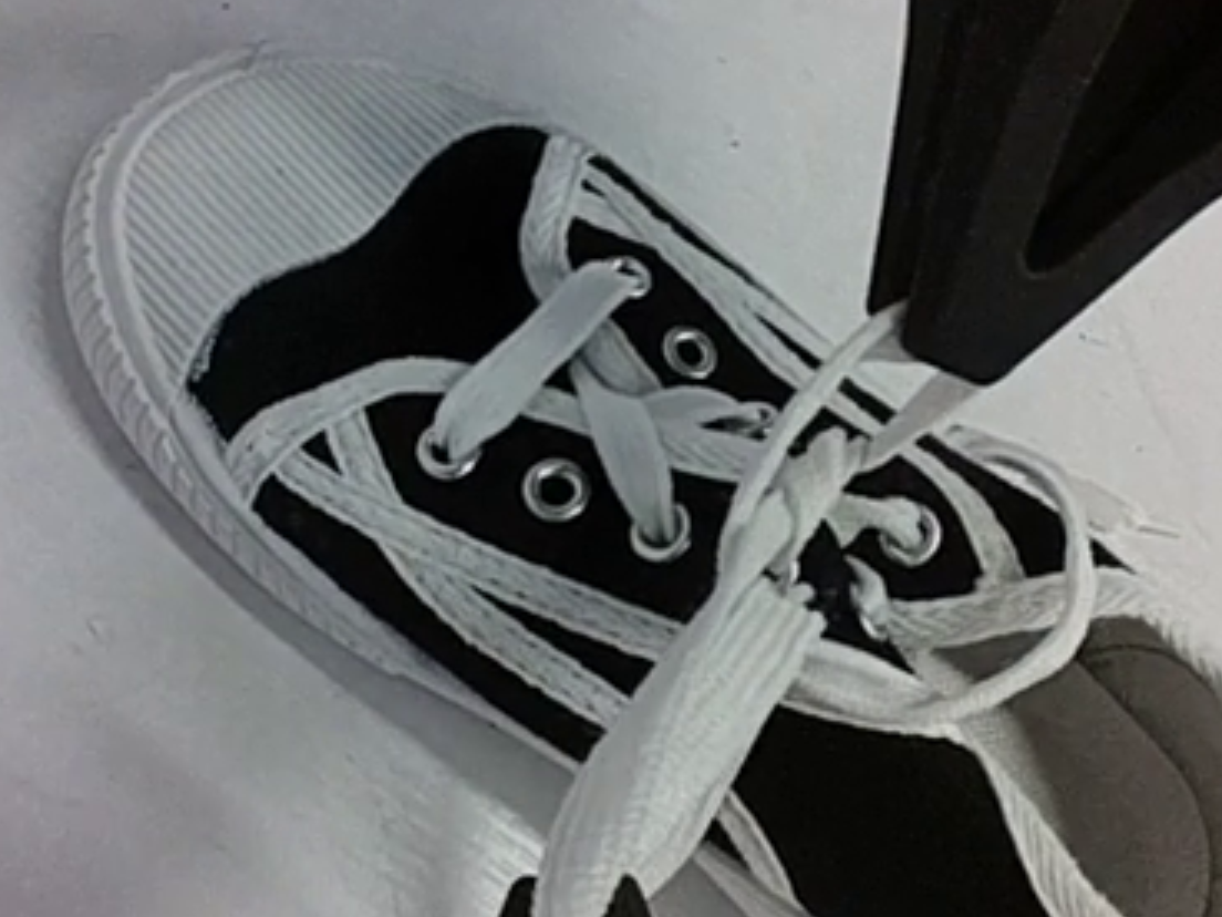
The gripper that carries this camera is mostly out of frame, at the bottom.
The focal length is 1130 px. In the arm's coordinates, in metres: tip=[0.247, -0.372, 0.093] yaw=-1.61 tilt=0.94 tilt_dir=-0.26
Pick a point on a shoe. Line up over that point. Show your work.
Shoe: at (469, 400)
Spot straight below the gripper: (430, 885)
Error right in the picture ≈ -0.006 m, ignoring height (the point only appears right of the landing spot because of the viewpoint)
Error up in the picture ≈ 0.065 m
Picture right, in the arm's axes = (cos(yaw), sin(yaw)) = (cos(-1.61), sin(-1.61)) = (-0.039, -0.999)
Picture up, in the arm's axes = (-sin(yaw), cos(yaw)) = (0.999, -0.039)
Move = error right × picture right + error up × picture up = -0.006 × (-0.039, -0.999) + 0.065 × (0.999, -0.039) = (0.065, 0.003) m
Target = tip + move = (0.247, -0.372) + (0.065, 0.003) = (0.312, -0.369) m
Length of the move = √(0.065² + 0.003²) = 0.065 m
Already lined up (within 0.02 m)? 0.065 ≥ 0.02, so no
